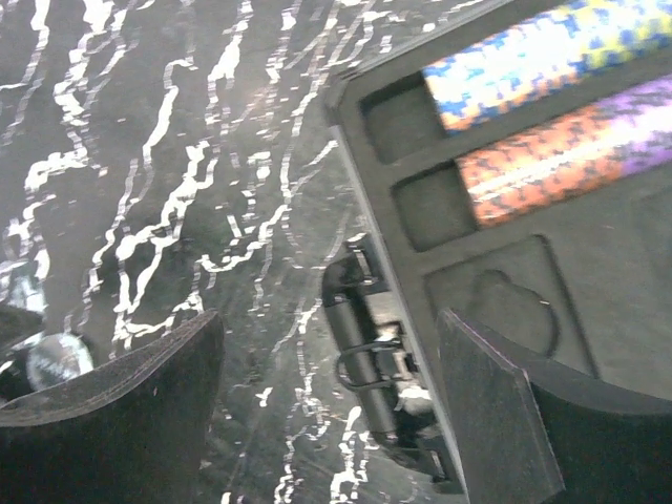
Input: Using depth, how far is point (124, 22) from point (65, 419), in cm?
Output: 37.4 centimetres
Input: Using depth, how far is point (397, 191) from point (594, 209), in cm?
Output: 10.1 centimetres
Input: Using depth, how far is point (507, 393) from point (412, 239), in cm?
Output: 17.4 centimetres
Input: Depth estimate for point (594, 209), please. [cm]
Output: 22.3 centimetres
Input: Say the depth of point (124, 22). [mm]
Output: 351 millimetres
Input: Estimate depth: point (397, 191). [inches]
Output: 10.3 inches
